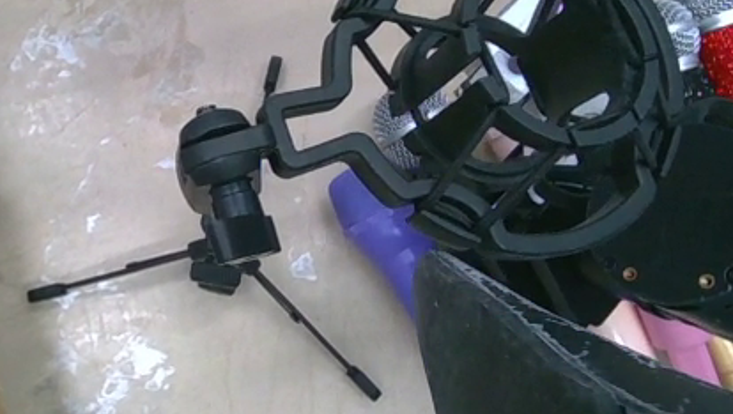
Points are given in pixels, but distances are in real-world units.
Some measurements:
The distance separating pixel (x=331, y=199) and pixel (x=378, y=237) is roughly 0.036 m.
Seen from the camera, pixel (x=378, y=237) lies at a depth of 0.449 m.
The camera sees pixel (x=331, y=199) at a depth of 0.460 m.
